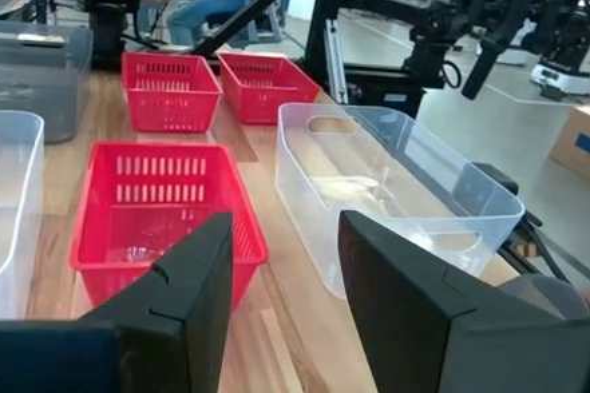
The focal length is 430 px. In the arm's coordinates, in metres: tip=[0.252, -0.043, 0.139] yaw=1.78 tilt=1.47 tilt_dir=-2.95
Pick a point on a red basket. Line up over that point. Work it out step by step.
Red basket: pixel (161, 202)
Where the gripper would land: below the image
Gap right in the image ≈ -0.072 m
Gap up in the image ≈ 0.241 m
Image right, in the arm's axes = (cos(yaw), sin(yaw)) = (cos(1.78), sin(1.78)) = (-0.208, 0.978)
Image up, in the arm's axes = (-sin(yaw), cos(yaw)) = (-0.978, -0.208)
Move = gap right · image right + gap up · image up = -0.072 · (-0.208, 0.978) + 0.241 · (-0.978, -0.208) = (-0.221, -0.121) m
Target = tip + move = (0.252, -0.043) + (-0.221, -0.121) = (0.031, -0.164) m
Length of the move = √((-0.221)² + (-0.121)²) = 0.252 m
Lined up already (within 0.02 m)? 0.252 ≥ 0.02, so no
